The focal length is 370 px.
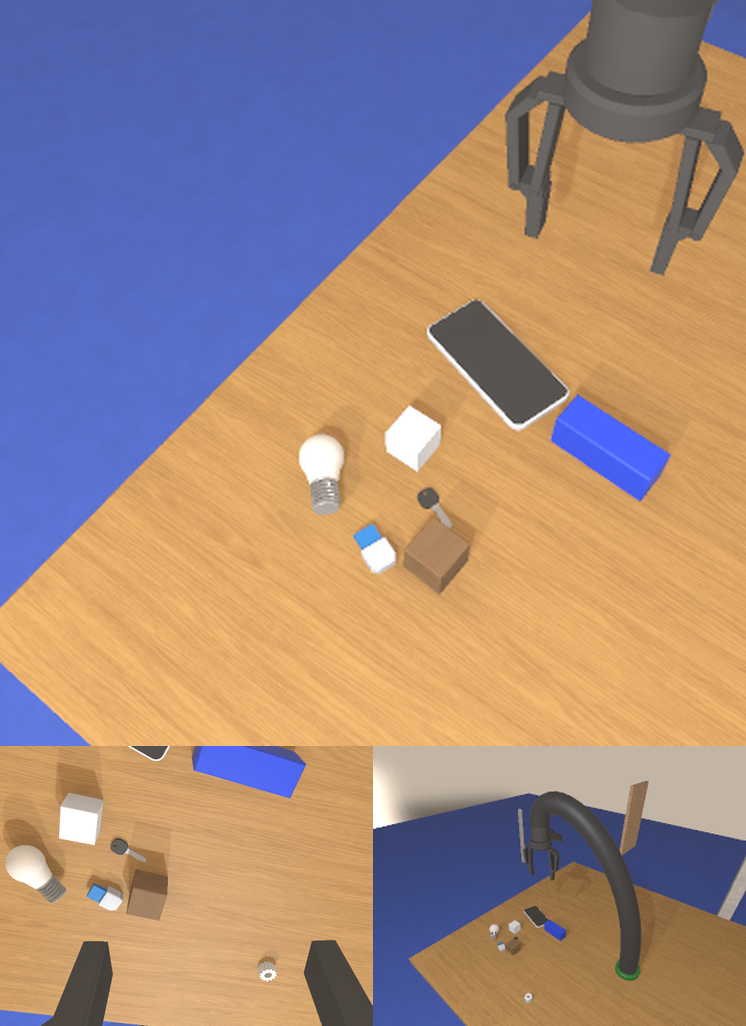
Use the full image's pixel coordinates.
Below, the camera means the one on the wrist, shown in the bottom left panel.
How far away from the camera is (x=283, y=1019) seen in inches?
25.32

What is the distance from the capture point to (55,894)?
0.441 meters

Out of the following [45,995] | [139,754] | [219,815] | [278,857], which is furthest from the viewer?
[45,995]

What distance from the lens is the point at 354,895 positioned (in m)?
0.493

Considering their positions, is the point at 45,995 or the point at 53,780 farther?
the point at 45,995

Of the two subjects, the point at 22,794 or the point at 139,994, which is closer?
the point at 22,794

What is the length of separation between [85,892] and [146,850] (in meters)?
0.100

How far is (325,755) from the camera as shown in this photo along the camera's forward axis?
387mm

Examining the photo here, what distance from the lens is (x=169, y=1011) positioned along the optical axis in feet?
2.034

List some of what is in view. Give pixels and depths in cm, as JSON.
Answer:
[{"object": "plug", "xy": [106, 897], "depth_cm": 46.5}, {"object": "cube", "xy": [80, 818], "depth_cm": 38.0}, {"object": "key", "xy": [125, 848], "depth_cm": 44.0}, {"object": "block", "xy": [252, 766], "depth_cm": 34.7}, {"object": "gear", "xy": [267, 971], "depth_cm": 54.8}, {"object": "bulb", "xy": [34, 871], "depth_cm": 41.3}]

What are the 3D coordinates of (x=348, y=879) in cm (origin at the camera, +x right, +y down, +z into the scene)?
(20.7, -0.8, 47.8)

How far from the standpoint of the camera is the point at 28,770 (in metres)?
0.387

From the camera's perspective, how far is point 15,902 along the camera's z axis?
0.483 meters

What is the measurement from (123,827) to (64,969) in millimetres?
253

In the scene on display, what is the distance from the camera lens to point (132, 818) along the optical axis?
16.58 inches

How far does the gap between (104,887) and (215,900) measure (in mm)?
144

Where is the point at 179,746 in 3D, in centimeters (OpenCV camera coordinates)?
(-0.7, -14.1, 37.7)

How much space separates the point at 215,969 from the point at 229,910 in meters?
0.113
